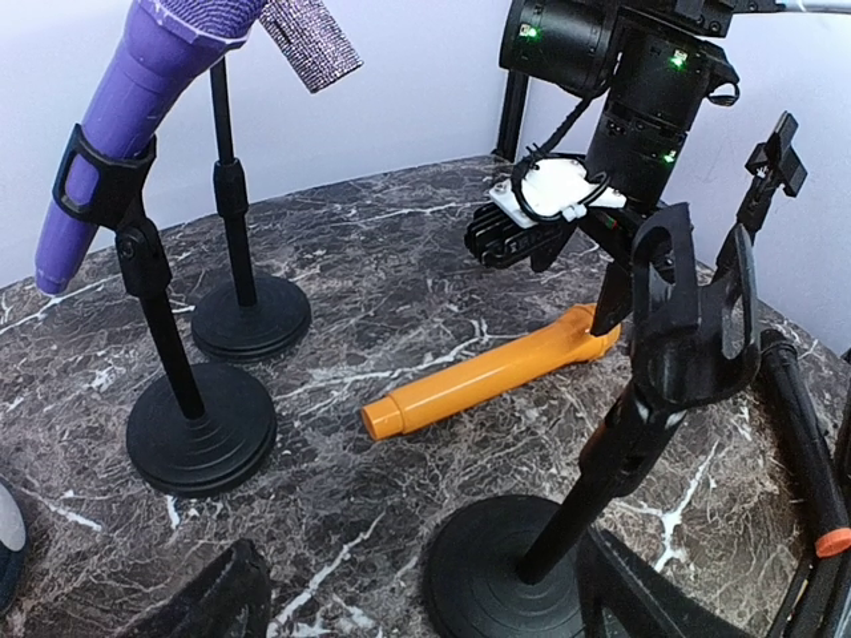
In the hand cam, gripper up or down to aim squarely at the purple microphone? up
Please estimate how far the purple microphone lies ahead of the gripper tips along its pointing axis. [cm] 8.2
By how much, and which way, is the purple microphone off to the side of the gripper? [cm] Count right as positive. -8.2
